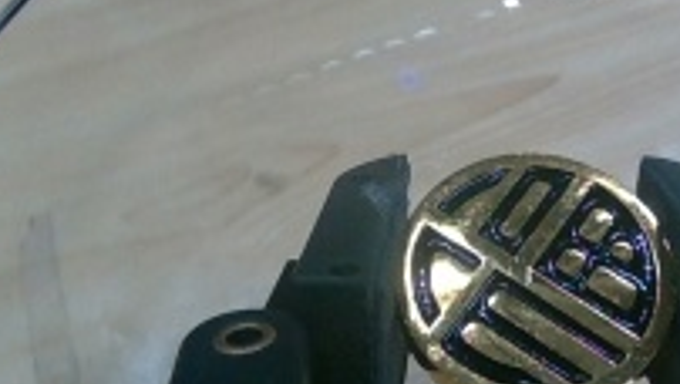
Q1. Length of the straight line joining pixel <547, 15> and pixel <446, 325>? Measure in cm.
A1. About 17.9 centimetres

Q2. Report the depth value at pixel <452, 119>. Measure in cm.
A2. About 21.7 centimetres

Q3. From where the camera sits, does pixel <149, 75> lie nearer than pixel <368, 318>? (yes/no)
A3. No

Q4. What's the camera depth reading for pixel <570, 75>? Measure in cm.
A4. About 22.2 centimetres

Q5. Need the farther of pixel <607, 1> and pixel <446, 325> from the camera.
A5. Pixel <607, 1>

Q6. How far away does pixel <547, 15> sit from the point where this was shot? Measure in cm.
A6. About 23.8 centimetres

